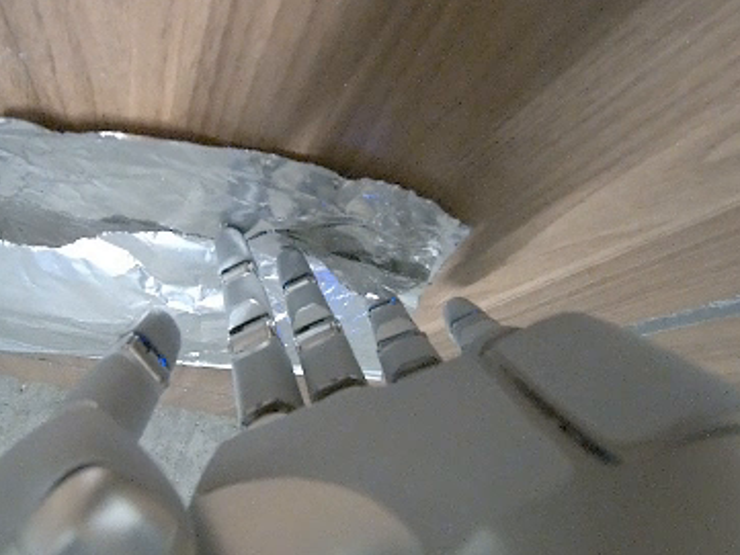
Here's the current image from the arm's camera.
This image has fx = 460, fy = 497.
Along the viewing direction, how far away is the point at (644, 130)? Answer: ~0.143 metres.
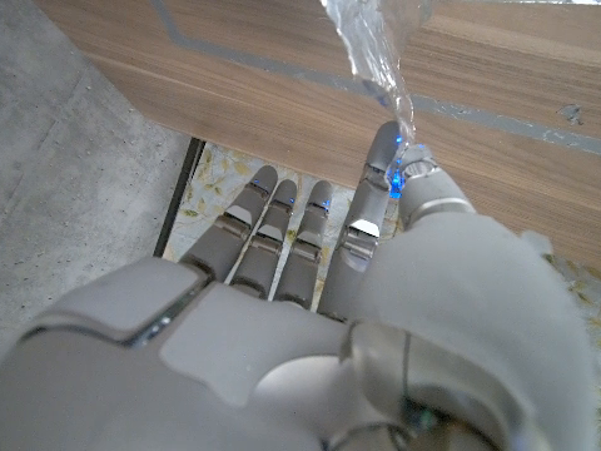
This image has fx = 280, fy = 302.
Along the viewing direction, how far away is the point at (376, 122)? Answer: ~0.336 metres.
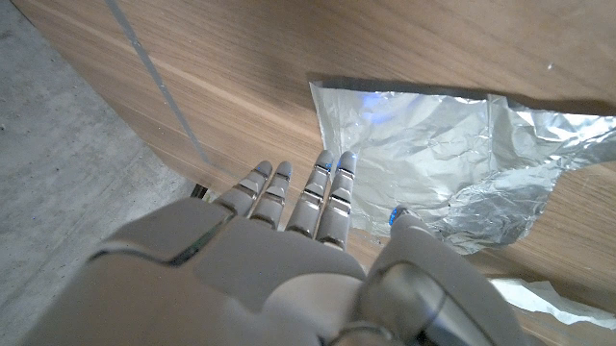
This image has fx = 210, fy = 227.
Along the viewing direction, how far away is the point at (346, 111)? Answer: ~0.195 metres.
